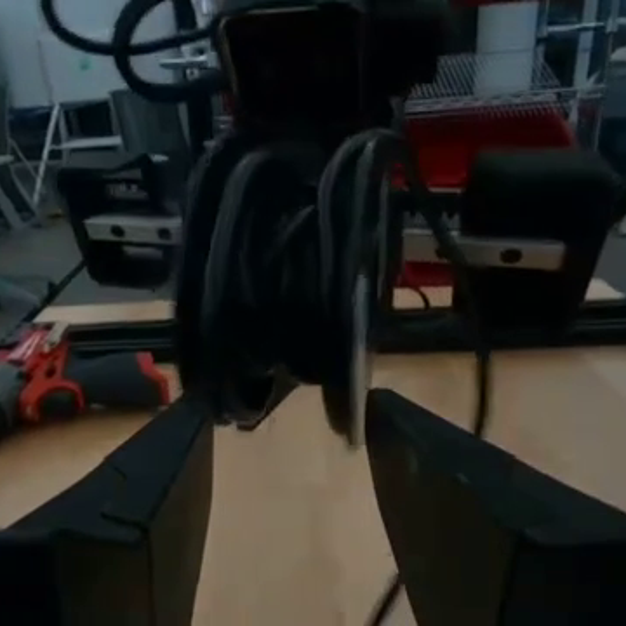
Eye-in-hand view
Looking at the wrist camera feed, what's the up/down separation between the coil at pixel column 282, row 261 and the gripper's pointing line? To line the gripper up with the coil at pixel column 282, row 261 in its own frame, it must move 2.5 cm up.
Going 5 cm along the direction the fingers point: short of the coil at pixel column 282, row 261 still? nope
